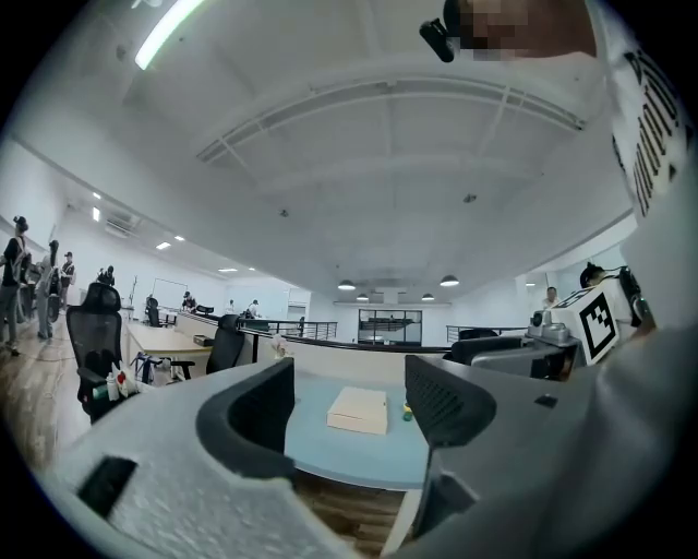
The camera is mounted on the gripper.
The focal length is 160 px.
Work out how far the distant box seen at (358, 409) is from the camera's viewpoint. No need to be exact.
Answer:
approx. 24 in
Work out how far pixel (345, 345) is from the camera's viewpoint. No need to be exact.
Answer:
approx. 48 in
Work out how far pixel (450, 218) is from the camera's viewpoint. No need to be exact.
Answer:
approx. 134 in
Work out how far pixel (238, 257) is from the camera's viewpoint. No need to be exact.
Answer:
approx. 118 in
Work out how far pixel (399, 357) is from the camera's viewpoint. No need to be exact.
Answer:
approx. 42 in
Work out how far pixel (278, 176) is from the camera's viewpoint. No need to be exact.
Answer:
approx. 103 in
